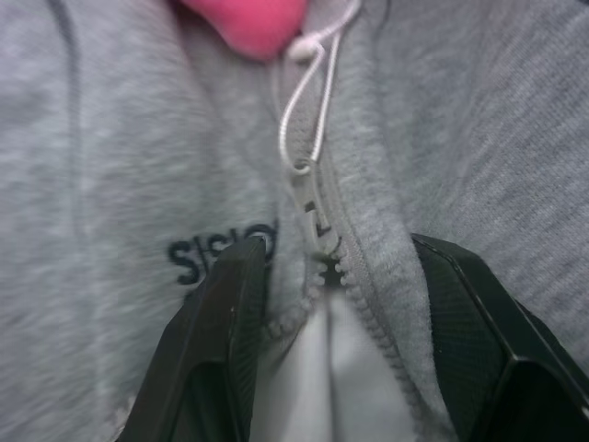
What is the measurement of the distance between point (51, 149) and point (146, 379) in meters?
0.069

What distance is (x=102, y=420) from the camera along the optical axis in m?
0.079

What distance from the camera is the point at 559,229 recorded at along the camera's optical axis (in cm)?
8.0

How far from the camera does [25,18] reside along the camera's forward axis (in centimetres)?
10.2

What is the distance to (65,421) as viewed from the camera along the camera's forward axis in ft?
0.262

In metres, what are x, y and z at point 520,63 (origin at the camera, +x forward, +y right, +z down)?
(0.089, 0.056, -0.040)

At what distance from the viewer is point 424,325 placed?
8.6 cm

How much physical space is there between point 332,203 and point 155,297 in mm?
51

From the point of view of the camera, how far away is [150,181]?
0.293ft

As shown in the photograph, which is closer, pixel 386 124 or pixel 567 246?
pixel 567 246

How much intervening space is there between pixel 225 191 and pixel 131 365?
1.91 inches

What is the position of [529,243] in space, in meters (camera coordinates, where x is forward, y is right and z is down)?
(0.083, 0.054, 0.005)

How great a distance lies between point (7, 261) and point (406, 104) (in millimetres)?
117

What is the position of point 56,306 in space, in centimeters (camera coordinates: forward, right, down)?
(8.5, -5.7, 2.0)

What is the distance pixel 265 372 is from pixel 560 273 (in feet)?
0.240

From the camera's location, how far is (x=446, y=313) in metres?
0.079

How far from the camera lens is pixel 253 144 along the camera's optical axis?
0.107m

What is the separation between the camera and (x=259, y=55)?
0.370 feet

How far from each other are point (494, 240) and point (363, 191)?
1.35 inches
